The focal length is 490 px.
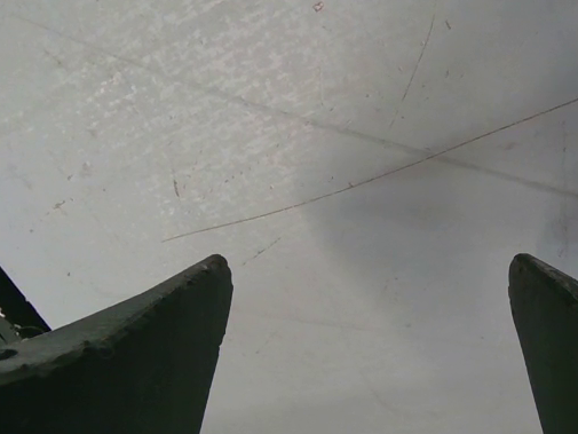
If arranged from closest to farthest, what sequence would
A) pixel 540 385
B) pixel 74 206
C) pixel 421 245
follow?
1. pixel 540 385
2. pixel 421 245
3. pixel 74 206

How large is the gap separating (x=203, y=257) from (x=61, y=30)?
93 millimetres

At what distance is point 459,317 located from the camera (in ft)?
0.568

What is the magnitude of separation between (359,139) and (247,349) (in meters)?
0.113

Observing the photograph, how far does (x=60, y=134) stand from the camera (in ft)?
0.651

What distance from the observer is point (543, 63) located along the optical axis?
123 mm

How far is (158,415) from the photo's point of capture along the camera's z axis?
10.6 centimetres

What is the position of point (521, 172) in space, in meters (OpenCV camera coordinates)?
(0.070, -0.013, 0.139)

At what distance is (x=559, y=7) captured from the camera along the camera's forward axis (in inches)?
4.55

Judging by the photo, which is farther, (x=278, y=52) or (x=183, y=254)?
(x=183, y=254)

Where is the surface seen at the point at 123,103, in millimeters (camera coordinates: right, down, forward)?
(-56, -39, 181)

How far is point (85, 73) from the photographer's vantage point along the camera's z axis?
181 mm

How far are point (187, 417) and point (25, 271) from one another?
0.524 ft

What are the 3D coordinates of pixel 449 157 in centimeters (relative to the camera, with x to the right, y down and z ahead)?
(4.9, -1.8, 14.6)

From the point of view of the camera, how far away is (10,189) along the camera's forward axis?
0.223 metres

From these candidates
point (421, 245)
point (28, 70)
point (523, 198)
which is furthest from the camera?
point (28, 70)

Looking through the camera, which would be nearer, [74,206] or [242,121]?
[242,121]

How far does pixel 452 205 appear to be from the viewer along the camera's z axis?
0.502ft

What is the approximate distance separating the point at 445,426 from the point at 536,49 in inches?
6.12

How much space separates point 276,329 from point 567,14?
15.5 cm

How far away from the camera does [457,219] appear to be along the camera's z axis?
15.5 centimetres

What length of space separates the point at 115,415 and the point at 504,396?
151 mm

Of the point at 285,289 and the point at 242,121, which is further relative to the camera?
the point at 285,289
